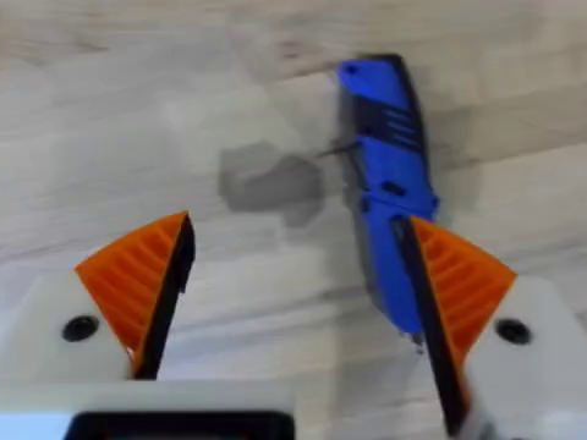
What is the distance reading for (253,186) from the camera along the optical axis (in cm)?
34.3

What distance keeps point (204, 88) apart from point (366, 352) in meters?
0.25

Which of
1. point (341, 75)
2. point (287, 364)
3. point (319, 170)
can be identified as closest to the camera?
point (341, 75)

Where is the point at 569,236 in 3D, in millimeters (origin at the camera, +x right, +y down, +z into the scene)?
(219, 13, 357)

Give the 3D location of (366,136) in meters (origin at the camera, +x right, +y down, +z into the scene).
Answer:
(0.050, -0.058, 0.307)

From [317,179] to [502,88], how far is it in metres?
0.15

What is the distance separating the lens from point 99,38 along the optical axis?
32.0 centimetres

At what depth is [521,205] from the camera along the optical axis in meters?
0.35

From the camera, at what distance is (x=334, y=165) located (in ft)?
1.12

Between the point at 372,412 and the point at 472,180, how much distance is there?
0.21 m

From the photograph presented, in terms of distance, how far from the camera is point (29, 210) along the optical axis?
0.34 m

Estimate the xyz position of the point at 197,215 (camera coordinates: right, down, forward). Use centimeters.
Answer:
(-7.5, -0.3, 34.7)

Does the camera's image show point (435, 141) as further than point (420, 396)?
No

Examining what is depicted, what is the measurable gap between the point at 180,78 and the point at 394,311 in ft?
0.76

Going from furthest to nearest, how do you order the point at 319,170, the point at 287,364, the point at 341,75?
1. the point at 287,364
2. the point at 319,170
3. the point at 341,75

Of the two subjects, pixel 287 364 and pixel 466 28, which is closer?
pixel 466 28

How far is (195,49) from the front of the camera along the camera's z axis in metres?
0.32

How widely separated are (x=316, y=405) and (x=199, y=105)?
0.26 m

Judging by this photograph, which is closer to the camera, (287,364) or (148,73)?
(148,73)

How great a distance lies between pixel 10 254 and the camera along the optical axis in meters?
0.35

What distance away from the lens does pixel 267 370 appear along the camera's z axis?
0.37 meters

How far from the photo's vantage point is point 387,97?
0.30m

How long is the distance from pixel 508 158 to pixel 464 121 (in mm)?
45
